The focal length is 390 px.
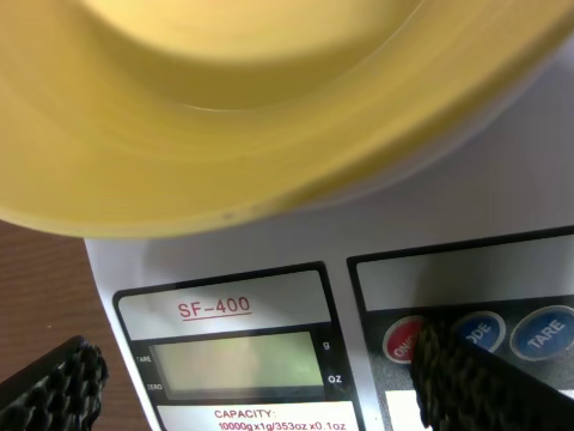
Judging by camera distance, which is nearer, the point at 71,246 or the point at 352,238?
the point at 352,238

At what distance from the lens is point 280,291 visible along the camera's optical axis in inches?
4.07

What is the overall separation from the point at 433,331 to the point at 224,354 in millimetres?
58

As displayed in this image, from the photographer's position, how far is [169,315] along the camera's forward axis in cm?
11.3

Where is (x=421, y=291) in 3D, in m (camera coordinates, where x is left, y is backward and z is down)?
(-0.032, -0.095, 0.018)

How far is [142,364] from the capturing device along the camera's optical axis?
121mm

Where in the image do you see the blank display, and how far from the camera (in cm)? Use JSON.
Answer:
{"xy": [242, 366], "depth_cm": 11.2}

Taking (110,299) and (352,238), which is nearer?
(352,238)

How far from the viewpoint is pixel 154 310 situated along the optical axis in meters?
0.114

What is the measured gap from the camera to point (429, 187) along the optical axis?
0.295 ft

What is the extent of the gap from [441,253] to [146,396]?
102mm

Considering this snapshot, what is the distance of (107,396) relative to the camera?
15.1 centimetres

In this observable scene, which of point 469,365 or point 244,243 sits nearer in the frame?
point 469,365

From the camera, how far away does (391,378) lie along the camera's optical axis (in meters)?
0.103

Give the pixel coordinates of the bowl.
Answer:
(227, 108)

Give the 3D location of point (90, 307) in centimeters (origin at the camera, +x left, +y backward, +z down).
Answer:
(7.7, -14.6, 3.6)

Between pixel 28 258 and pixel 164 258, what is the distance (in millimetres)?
83

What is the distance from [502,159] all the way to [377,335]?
50 mm

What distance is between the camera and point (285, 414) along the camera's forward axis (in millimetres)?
114
